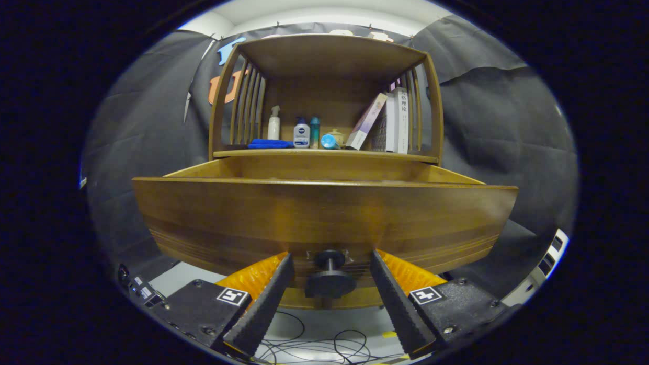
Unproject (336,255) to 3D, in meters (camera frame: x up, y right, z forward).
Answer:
(-0.074, 0.010, 0.135)

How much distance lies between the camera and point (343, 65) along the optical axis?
18.19 inches

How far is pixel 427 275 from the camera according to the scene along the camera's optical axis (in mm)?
79

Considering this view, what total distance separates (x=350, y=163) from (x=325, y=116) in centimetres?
36.1

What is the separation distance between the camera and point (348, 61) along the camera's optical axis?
17.13 inches

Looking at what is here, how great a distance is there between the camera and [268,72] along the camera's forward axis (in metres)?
0.499

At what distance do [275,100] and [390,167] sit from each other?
56.0cm

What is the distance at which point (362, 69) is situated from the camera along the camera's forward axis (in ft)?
1.585

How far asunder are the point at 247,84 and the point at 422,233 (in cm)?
62.0

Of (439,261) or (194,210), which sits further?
(439,261)

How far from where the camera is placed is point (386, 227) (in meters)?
0.134

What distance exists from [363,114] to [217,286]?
0.672m

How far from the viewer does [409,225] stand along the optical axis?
0.134 m

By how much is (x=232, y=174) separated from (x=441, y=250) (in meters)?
0.445

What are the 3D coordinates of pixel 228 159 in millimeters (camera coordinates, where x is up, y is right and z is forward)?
(65, -228, 351)

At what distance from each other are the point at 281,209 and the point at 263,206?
0.015 m

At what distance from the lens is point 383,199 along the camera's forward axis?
0.125 metres

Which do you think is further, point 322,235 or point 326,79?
point 326,79

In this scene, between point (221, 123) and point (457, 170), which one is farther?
point (457, 170)

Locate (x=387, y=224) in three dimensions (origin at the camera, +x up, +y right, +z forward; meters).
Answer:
(-0.041, 0.054, 0.133)

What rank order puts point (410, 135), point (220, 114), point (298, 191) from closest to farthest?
1. point (298, 191)
2. point (220, 114)
3. point (410, 135)

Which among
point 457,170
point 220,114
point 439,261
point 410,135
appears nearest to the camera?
point 439,261

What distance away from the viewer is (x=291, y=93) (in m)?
0.608
